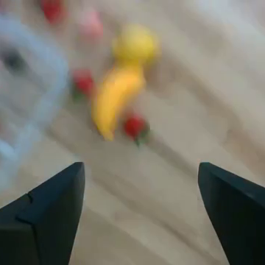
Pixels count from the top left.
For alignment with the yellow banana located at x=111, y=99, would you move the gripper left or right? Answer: Left
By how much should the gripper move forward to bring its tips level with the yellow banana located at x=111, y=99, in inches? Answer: Approx. 7.7 in
